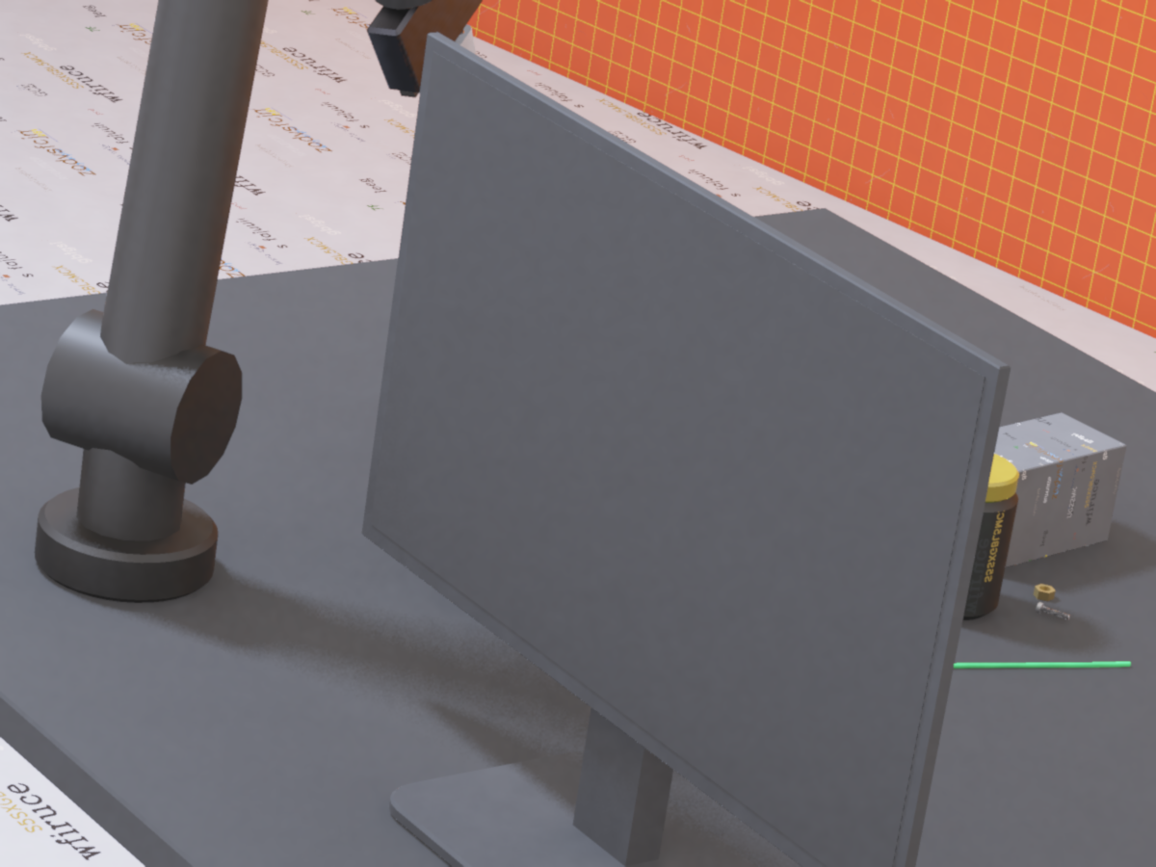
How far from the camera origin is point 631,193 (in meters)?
2.48

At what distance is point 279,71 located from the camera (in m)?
6.23

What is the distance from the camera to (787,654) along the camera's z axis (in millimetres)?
2412

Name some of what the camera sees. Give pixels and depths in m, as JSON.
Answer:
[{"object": "bolt", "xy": [1051, 611], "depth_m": 3.030}]

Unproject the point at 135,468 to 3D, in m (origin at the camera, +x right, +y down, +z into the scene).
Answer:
(-0.289, 0.023, 2.832)

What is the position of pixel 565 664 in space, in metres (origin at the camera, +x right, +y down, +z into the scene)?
(-0.007, 0.138, 2.590)

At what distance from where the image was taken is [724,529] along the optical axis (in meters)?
2.45

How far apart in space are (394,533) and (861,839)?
1.547ft

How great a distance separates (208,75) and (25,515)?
0.37 m

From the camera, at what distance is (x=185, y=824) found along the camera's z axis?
8.448 feet

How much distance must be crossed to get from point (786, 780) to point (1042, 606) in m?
0.65

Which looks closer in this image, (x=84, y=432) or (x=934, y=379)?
(x=934, y=379)

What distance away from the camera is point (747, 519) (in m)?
2.43

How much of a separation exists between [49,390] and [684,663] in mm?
549

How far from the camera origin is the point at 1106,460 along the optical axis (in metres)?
3.13

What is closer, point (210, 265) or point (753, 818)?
point (753, 818)

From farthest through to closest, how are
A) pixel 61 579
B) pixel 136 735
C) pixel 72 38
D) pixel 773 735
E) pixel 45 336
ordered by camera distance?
pixel 72 38
pixel 45 336
pixel 61 579
pixel 136 735
pixel 773 735

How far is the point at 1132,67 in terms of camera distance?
5.65 metres
